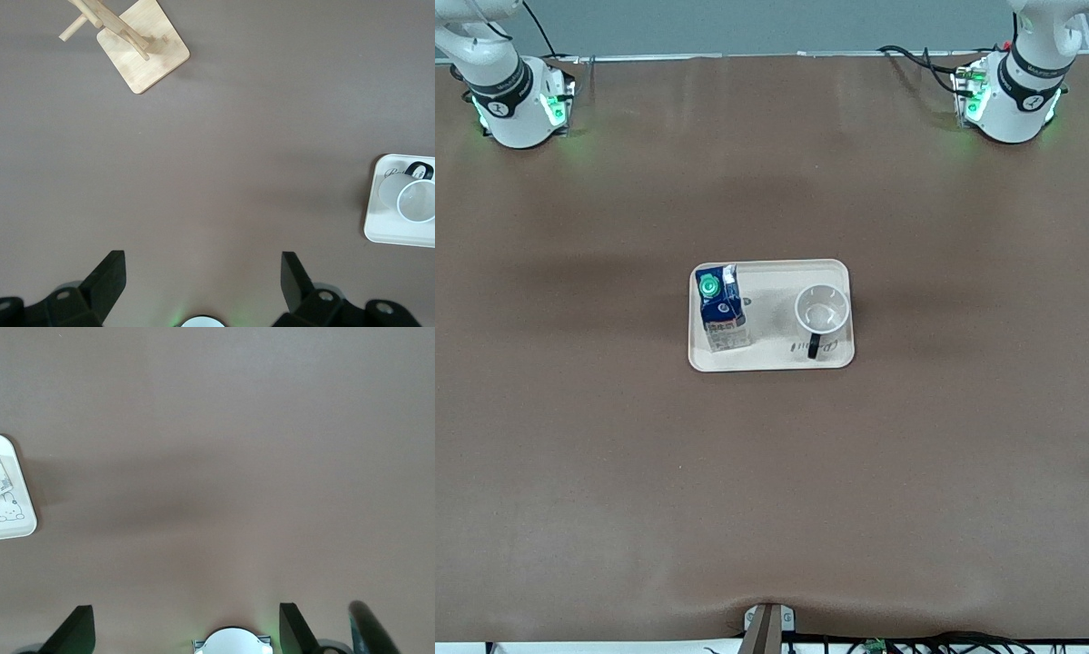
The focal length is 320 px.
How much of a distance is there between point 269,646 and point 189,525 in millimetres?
355

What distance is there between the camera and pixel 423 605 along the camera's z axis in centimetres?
71.7

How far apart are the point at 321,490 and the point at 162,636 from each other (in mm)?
502

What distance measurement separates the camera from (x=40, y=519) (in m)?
0.66

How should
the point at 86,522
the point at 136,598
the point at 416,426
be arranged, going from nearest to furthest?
the point at 416,426
the point at 86,522
the point at 136,598

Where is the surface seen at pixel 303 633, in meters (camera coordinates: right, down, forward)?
(0.033, 0.054, 0.120)

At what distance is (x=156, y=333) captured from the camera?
0.56m

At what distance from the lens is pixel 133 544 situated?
2.222ft

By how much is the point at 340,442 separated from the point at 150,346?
39.8 cm

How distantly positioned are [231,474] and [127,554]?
291 mm

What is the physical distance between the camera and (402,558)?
26.90 inches

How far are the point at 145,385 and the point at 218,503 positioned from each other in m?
0.27

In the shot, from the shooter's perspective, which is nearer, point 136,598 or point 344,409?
point 344,409

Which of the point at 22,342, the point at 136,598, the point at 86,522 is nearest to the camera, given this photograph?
the point at 22,342

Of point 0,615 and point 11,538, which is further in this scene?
point 0,615

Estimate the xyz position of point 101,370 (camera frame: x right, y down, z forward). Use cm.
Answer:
(-21.6, -22.2, 57.7)

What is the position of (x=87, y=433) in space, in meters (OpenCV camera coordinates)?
(-0.255, -0.112, 0.609)

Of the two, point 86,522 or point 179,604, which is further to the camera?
point 179,604

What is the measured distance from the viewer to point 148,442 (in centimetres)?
61.4

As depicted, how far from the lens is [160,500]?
64.8 cm

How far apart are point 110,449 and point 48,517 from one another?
209 millimetres

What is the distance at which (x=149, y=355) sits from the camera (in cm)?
57.0

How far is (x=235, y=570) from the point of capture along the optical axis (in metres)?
0.69
